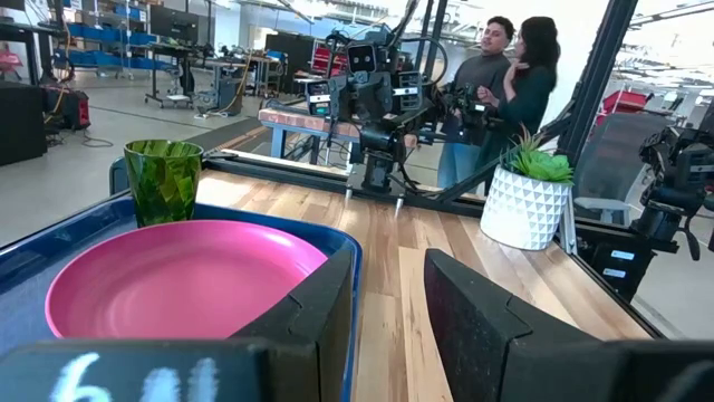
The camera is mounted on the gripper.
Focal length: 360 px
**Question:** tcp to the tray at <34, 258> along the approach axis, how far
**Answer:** 23.2 cm

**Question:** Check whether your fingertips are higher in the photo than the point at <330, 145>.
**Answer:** no

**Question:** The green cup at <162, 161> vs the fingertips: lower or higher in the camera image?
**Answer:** higher

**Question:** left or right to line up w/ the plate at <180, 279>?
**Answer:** left

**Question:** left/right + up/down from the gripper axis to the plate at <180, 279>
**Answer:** left by 20.0 cm / down by 14.9 cm

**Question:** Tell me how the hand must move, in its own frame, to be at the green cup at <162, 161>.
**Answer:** left by 24.1 cm / down by 4.1 cm / forward by 31.3 cm

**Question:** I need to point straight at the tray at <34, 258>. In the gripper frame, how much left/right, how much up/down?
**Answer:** left by 35.0 cm / down by 12.5 cm

